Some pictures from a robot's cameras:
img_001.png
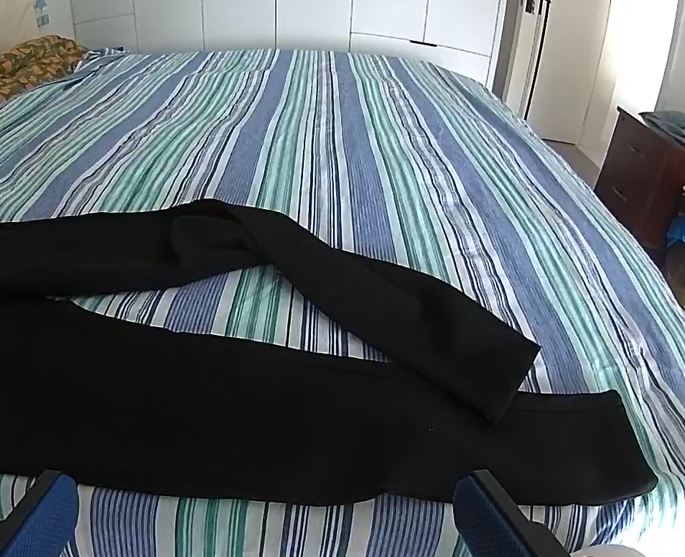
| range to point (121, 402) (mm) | 330 |
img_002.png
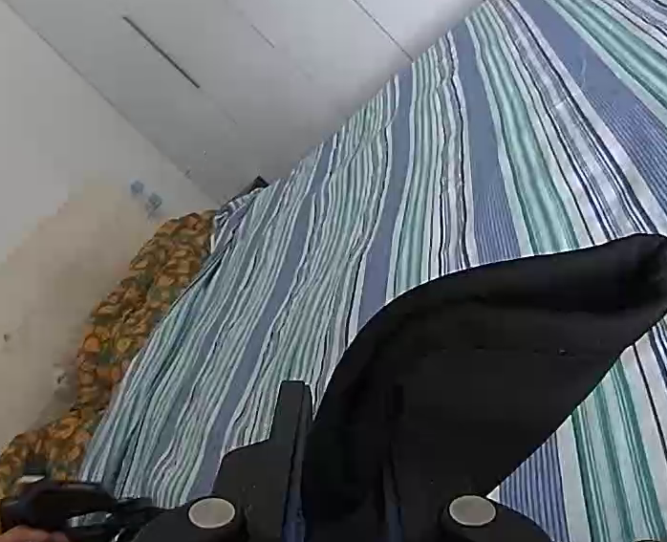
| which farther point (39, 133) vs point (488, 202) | point (39, 133) |
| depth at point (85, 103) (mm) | 2556 |
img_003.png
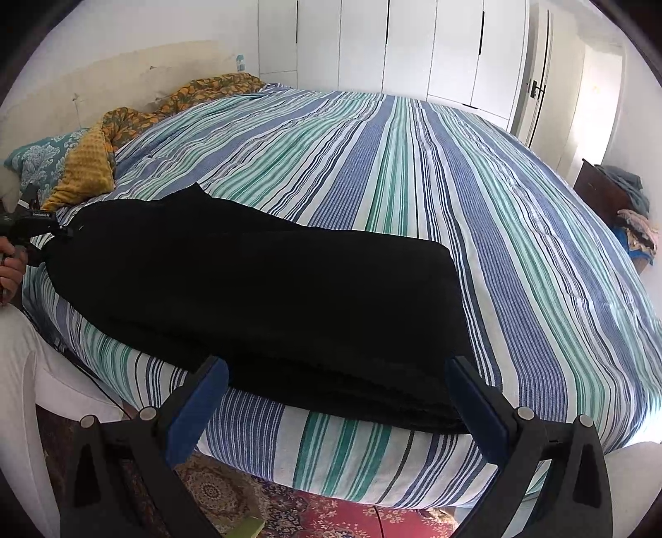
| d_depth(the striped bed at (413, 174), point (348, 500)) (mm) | 268 |
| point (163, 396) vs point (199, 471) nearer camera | point (163, 396) |
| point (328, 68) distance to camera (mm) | 1670 |
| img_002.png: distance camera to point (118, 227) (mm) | 2040 |
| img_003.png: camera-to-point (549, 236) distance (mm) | 313 |
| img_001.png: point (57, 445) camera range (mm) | 282 |
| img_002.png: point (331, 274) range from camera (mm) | 1002 |
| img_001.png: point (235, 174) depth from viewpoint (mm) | 702 |
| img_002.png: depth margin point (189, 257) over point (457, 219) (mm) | 1033 |
